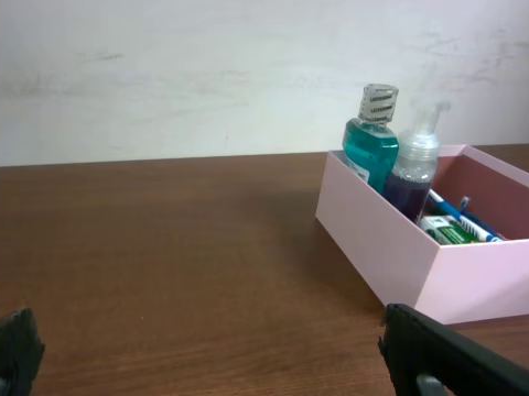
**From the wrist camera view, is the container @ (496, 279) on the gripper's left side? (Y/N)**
N

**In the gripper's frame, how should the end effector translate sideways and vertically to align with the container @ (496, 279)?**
right by 9.1 inches, then down by 4.6 inches

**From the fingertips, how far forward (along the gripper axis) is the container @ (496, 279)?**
6.4 inches

